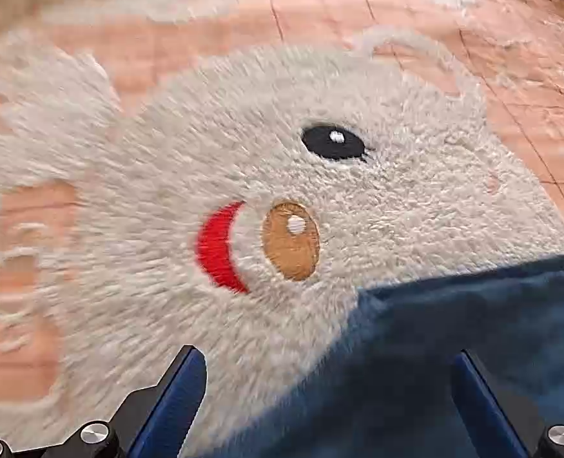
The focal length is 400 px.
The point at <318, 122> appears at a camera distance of 203 millimetres.
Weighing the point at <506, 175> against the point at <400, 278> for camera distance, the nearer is the point at <400, 278>.
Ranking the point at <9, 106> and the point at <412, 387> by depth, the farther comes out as the point at <9, 106>.
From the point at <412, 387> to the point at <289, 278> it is 62 millimetres.
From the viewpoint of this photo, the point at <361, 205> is 175 millimetres away.
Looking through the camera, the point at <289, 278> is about 154 millimetres away.
